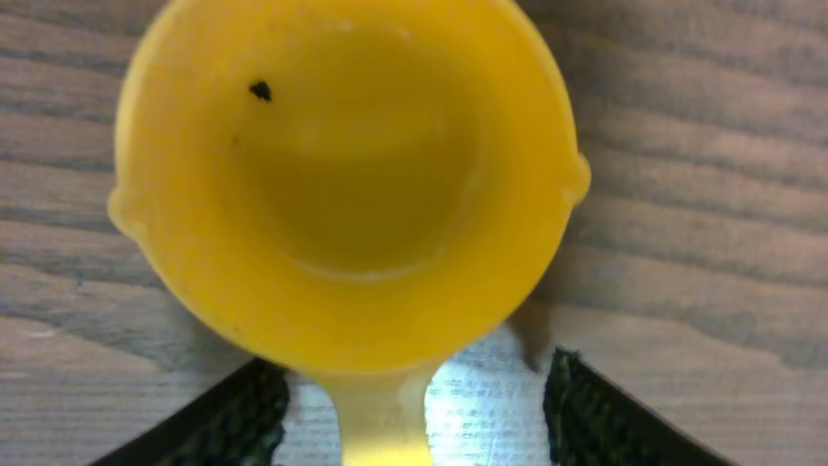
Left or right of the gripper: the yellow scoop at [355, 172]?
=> I'd say left.
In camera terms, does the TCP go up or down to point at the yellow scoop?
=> That's a move up.
